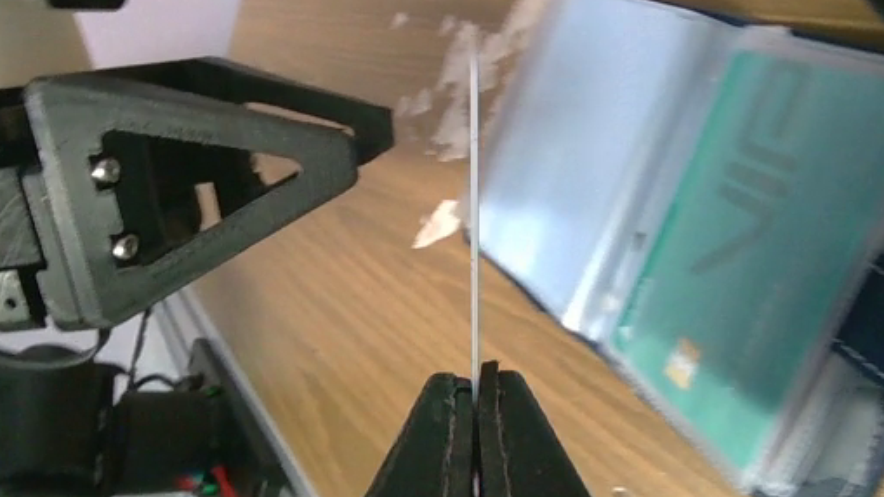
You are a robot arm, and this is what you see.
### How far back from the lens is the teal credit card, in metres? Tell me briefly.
0.149 m from the camera.

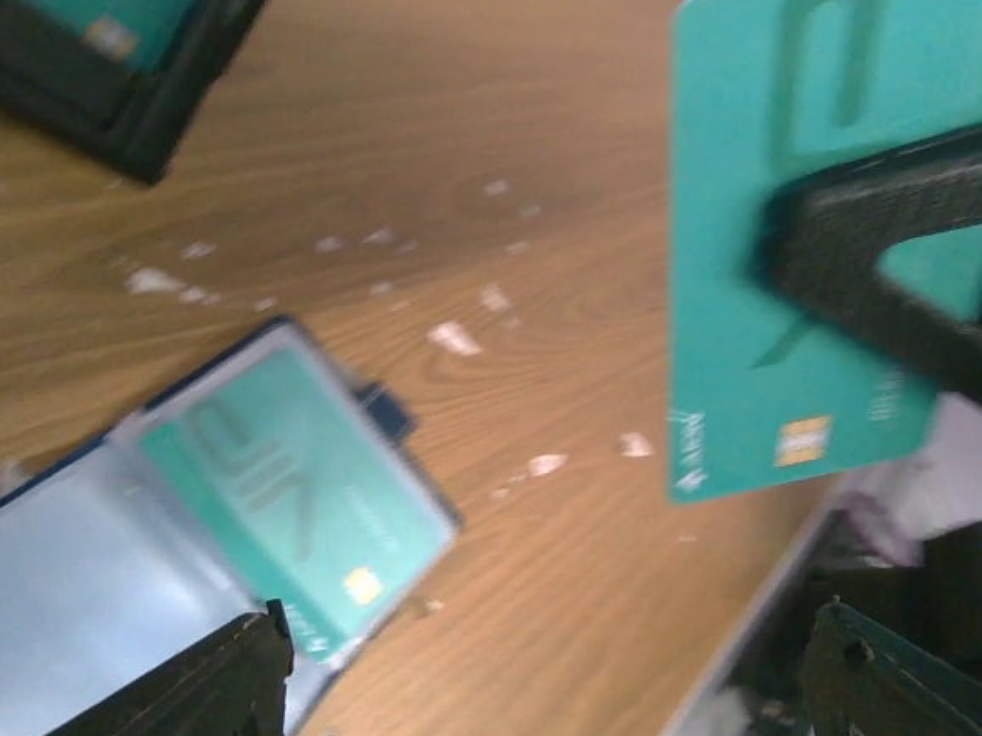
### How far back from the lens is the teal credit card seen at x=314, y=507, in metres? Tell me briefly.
0.208 m from the camera.

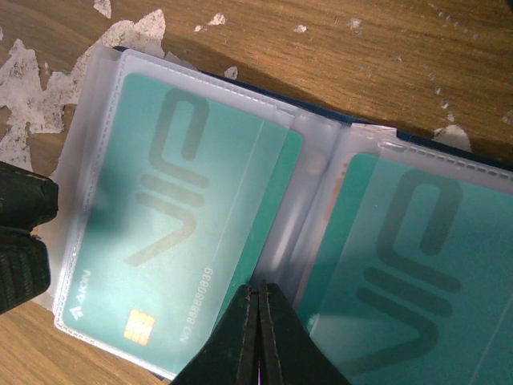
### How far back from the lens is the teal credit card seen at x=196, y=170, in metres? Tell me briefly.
0.089 m from the camera.

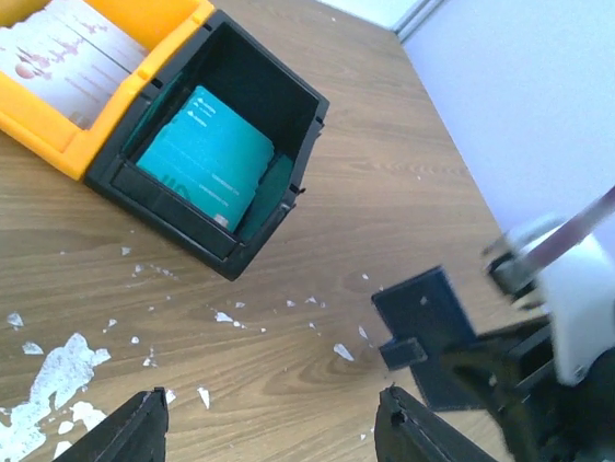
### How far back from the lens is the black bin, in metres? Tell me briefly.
0.366 m from the camera.

